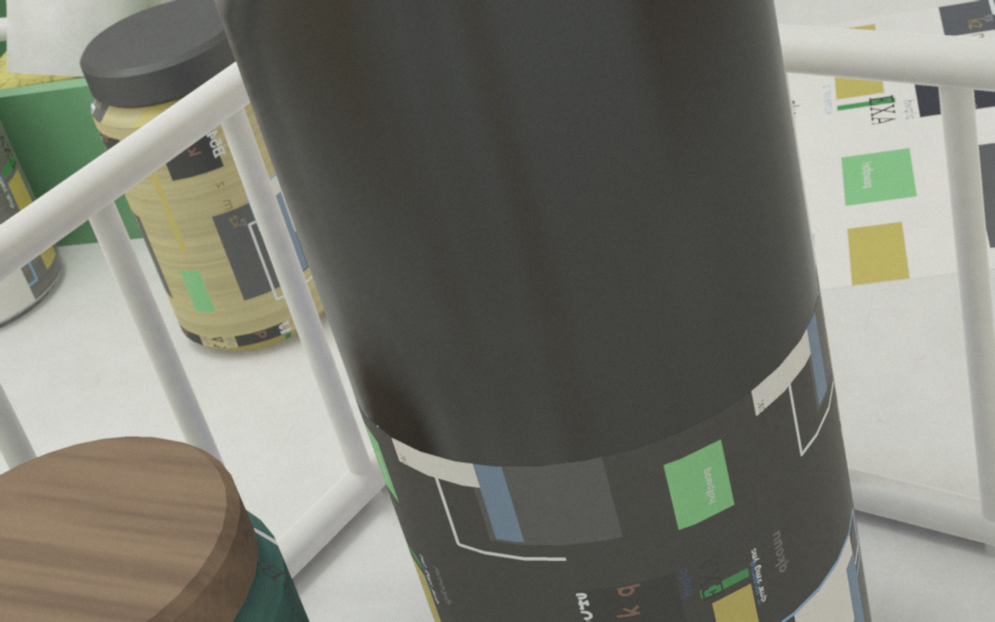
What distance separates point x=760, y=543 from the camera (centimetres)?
28.5cm

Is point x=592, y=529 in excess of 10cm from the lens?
yep

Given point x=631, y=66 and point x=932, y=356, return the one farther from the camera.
point x=932, y=356

